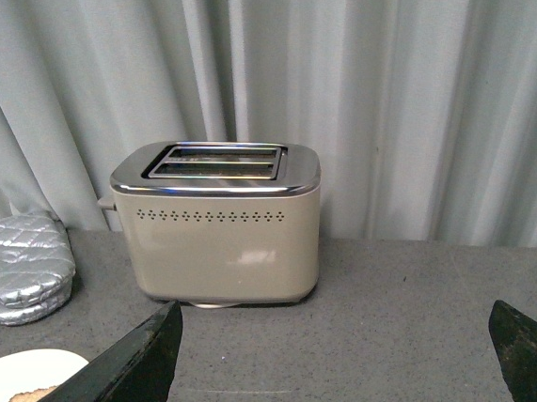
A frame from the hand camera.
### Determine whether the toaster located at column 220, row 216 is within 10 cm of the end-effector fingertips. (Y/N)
N.

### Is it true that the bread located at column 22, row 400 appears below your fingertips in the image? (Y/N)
Y.

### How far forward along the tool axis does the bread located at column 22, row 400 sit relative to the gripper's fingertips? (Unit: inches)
6.4 in.

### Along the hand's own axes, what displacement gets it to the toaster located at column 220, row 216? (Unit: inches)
Left: 3.8 in; down: 5.3 in; forward: 11.8 in.

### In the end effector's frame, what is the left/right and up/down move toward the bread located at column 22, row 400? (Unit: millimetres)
Left: 290 mm; down: 275 mm.

